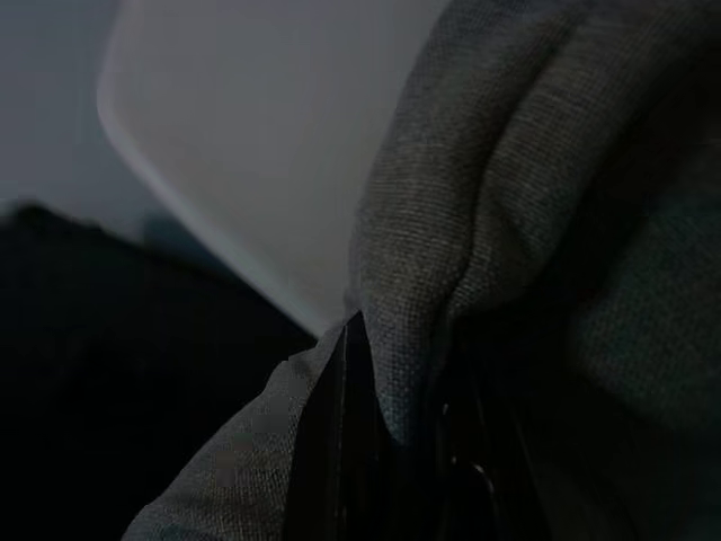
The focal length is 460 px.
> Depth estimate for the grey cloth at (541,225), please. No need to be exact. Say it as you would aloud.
Seven centimetres.
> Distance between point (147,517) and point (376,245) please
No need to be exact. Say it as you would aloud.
Eight centimetres.
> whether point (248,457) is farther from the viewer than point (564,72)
Yes.
